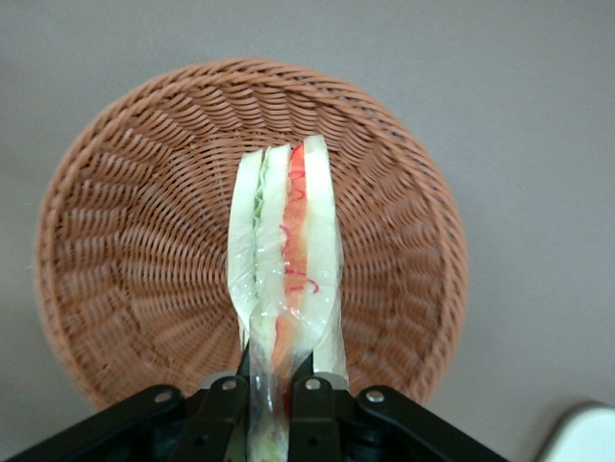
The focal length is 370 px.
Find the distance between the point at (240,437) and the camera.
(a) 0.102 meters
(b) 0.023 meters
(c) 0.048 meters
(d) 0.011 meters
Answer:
a
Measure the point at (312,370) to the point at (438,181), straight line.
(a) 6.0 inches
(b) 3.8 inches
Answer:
a
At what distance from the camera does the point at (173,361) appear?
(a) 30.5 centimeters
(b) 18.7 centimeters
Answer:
a
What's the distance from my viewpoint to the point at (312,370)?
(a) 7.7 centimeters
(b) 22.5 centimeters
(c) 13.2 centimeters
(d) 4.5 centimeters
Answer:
c
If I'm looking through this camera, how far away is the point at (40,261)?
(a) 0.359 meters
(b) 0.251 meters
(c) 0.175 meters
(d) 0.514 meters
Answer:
b
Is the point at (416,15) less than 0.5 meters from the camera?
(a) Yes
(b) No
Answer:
a
